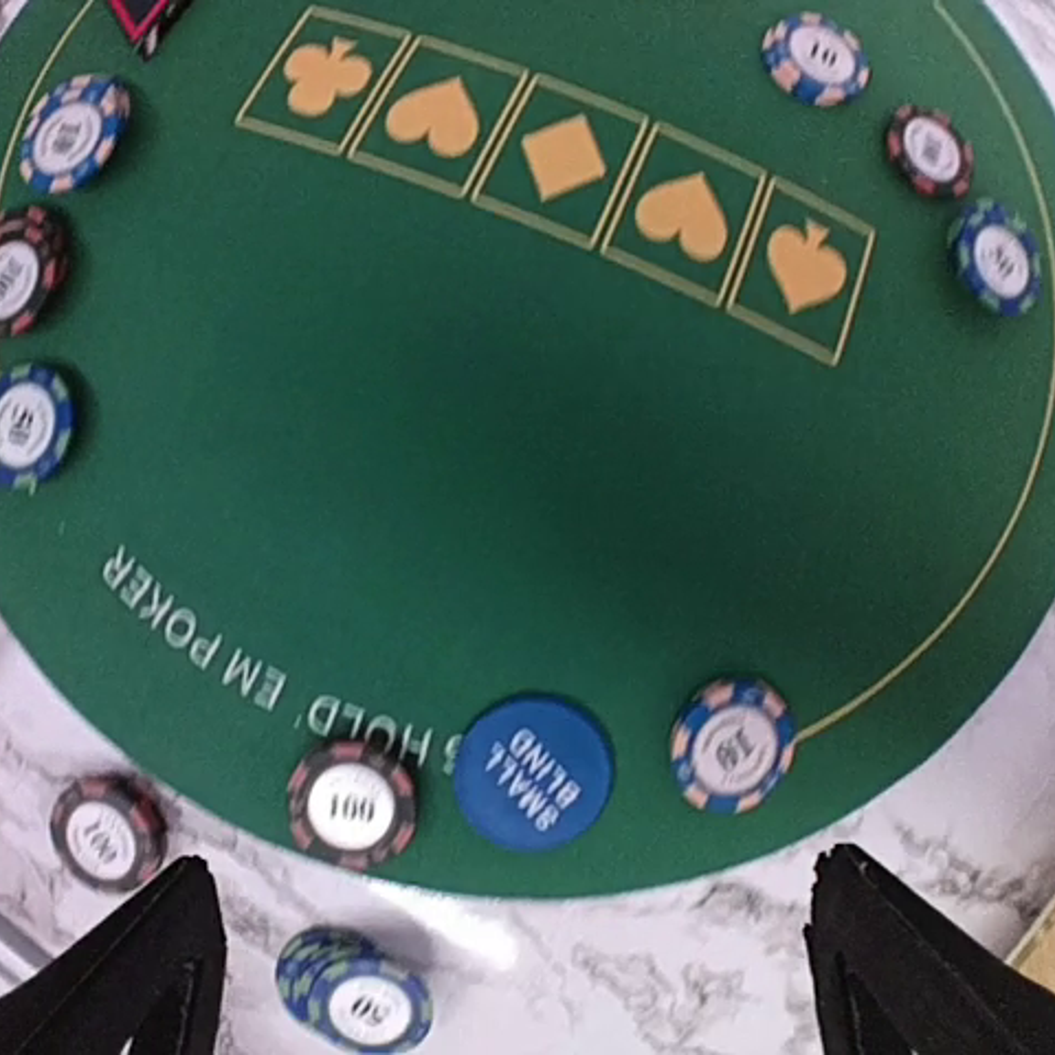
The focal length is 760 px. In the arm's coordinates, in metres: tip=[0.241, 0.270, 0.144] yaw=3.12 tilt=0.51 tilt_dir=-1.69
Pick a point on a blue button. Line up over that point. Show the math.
Blue button: at (532, 779)
Spot straight below the gripper: (492, 720)
Offset right in the image ≈ 0.012 m
Offset up in the image ≈ -0.019 m
Image right, in the arm's axes = (cos(yaw), sin(yaw)) = (cos(3.12), sin(3.12)) = (-1.000, 0.022)
Image up, in the arm's axes = (-sin(yaw), cos(yaw)) = (-0.022, -1.000)
Move = offset right * image right + offset up * image up = 0.012 * (-1.000, 0.022) + (-0.019) * (-0.022, -1.000) = (-0.012, 0.019) m
Goal = tip + move = (0.241, 0.270) + (-0.012, 0.019) = (0.229, 0.289) m
Distance to move = sqrt((-0.012)^2 + 0.019^2) = 0.022 m
Lined up to begin with (within 0.02 m)? 0.022 >= 0.02, so no
